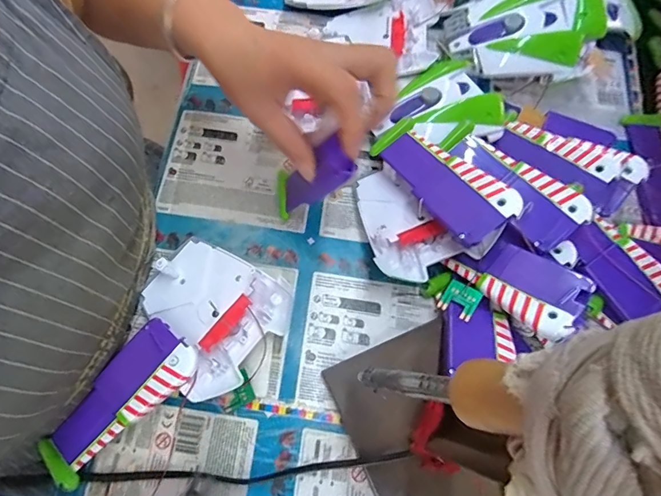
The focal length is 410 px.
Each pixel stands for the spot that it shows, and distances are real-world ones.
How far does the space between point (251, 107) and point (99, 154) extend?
0.104m

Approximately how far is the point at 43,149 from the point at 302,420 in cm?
23.9

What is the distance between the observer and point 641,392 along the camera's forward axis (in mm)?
75

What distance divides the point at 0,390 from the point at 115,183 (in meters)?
0.119

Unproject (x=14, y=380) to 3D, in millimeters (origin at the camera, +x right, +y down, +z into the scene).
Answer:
(-152, 64, 188)

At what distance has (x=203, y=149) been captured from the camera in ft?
1.238

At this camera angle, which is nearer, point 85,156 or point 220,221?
point 85,156

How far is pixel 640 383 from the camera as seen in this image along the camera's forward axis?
7.6 cm

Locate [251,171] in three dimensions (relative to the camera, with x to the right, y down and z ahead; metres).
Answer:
(-0.074, -0.070, 0.375)

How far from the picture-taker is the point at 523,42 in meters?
0.394

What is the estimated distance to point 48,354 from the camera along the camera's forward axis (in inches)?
8.04

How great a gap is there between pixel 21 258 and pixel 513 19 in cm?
43.2

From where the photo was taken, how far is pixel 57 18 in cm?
20.8

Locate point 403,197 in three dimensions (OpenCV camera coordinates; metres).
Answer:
(0.061, -0.043, 0.357)

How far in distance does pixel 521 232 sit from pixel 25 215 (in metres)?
0.323

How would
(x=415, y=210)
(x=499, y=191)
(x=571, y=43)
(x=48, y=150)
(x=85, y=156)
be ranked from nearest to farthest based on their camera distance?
(x=48, y=150), (x=85, y=156), (x=499, y=191), (x=415, y=210), (x=571, y=43)

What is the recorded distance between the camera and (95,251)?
0.227m

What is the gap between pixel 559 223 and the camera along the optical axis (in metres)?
0.327

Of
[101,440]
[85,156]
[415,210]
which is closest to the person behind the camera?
[85,156]

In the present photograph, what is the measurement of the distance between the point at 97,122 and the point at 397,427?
272mm

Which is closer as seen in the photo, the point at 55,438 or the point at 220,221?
the point at 55,438

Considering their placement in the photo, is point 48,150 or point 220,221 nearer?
point 48,150

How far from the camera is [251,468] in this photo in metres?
0.290
